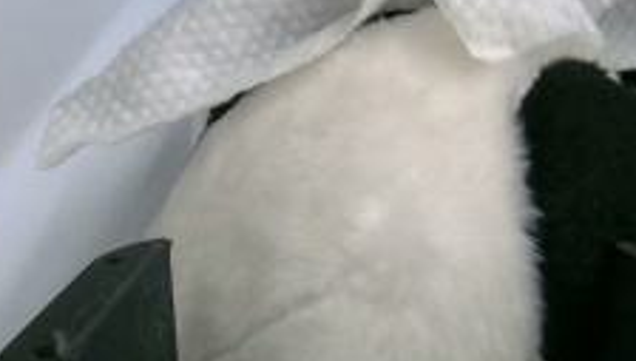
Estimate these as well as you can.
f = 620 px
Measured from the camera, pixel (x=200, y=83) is 0.150 m away.
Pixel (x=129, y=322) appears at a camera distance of 0.082 m.
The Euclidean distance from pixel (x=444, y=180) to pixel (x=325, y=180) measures 0.024 m.
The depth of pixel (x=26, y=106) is 0.275 m.
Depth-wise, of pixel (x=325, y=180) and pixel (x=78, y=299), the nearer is pixel (x=78, y=299).
